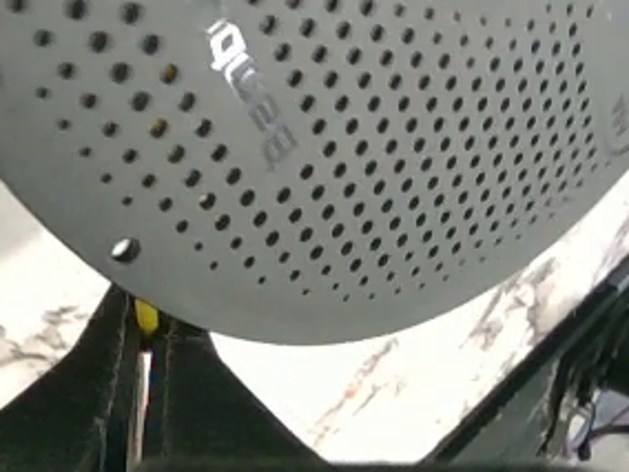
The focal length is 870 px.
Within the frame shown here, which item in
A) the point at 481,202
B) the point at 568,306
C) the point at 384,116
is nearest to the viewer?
the point at 384,116

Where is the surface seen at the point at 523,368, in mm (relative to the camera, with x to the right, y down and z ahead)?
(134, 86, 594)

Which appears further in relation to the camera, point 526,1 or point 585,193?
point 585,193

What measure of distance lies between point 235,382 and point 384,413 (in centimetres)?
30.4

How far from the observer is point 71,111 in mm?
84

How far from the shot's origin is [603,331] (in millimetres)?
671

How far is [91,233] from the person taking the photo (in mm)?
91

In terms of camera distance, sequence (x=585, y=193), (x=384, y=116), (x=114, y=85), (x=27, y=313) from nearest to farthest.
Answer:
(x=114, y=85) → (x=384, y=116) → (x=585, y=193) → (x=27, y=313)

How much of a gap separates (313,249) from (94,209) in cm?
3.6

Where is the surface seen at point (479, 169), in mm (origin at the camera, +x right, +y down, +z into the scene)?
(25, -10, 136)

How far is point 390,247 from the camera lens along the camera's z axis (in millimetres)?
128

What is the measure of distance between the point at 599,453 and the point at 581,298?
292 millimetres

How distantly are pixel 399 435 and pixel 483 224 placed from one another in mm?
293

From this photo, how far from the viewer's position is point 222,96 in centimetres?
9.4

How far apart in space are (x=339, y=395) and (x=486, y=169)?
22.4 cm

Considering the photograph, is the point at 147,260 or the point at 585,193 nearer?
the point at 147,260

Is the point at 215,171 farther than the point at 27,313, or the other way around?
the point at 27,313

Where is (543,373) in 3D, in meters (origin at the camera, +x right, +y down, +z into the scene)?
(0.150, 0.091, 0.607)

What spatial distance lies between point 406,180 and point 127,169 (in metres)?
0.047

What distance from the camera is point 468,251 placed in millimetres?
144

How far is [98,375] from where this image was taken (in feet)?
0.324

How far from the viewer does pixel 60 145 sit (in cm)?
8.4

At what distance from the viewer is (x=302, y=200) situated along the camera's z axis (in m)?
0.109
